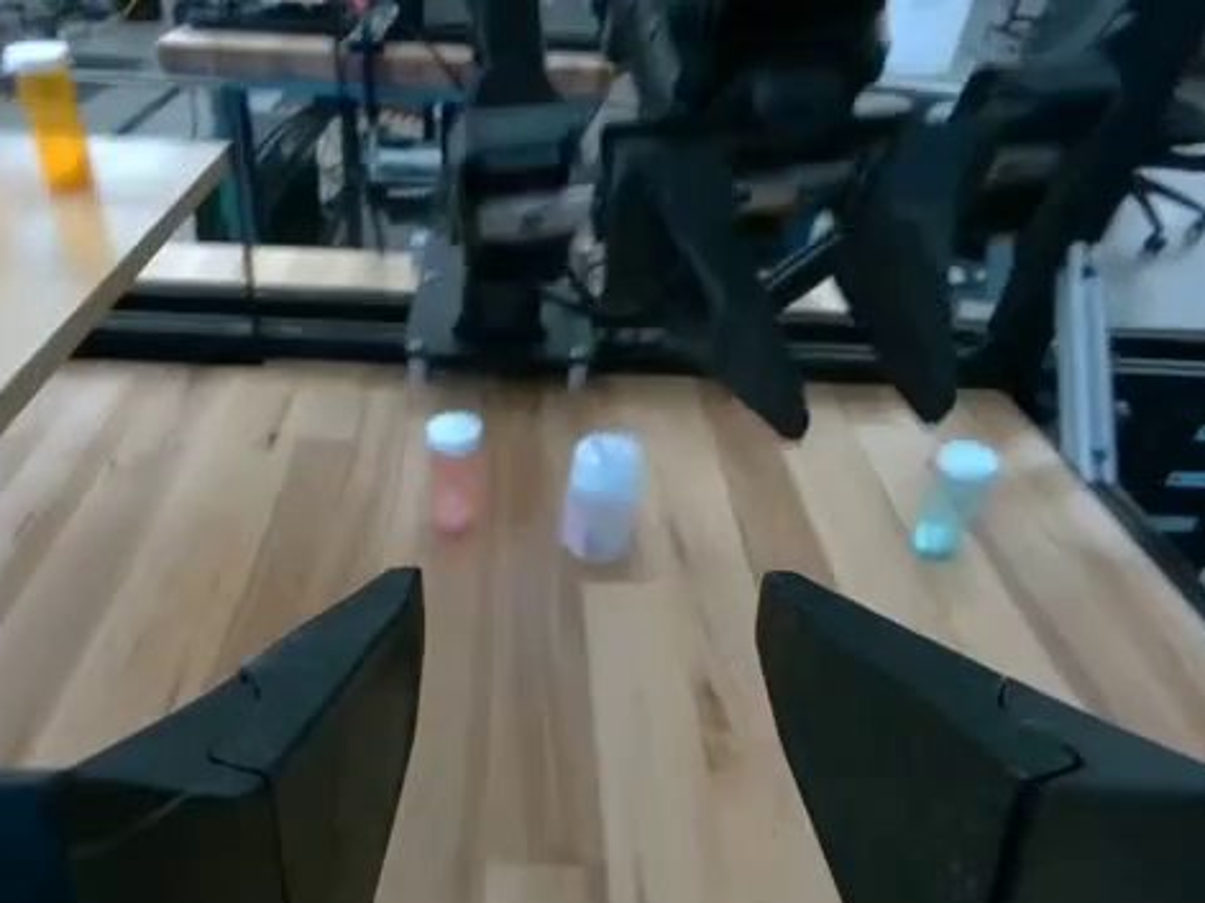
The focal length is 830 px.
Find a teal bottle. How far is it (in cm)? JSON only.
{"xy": [955, 500], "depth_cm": 41.7}
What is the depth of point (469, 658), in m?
0.368
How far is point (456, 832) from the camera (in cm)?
30.3
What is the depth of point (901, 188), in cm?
22.3
